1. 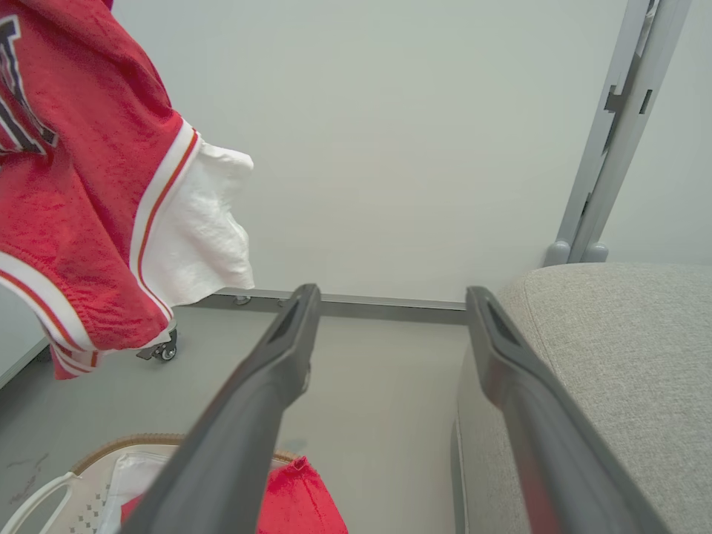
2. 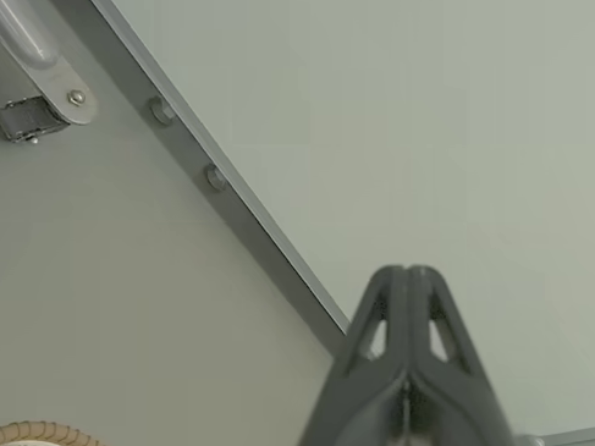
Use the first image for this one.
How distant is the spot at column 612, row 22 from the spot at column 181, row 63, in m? 0.639 metres
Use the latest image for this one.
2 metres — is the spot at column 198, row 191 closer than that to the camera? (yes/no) yes
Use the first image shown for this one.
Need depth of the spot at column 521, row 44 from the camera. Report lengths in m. 0.498 metres
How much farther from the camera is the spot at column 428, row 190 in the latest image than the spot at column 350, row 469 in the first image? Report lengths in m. 0.111 metres
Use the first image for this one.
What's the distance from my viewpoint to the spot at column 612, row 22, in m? 0.468 metres
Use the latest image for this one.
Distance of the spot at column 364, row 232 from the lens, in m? 0.717 metres
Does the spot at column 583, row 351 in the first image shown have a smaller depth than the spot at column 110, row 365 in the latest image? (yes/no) yes
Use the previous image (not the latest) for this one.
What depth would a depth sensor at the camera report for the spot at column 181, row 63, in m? 0.573 metres
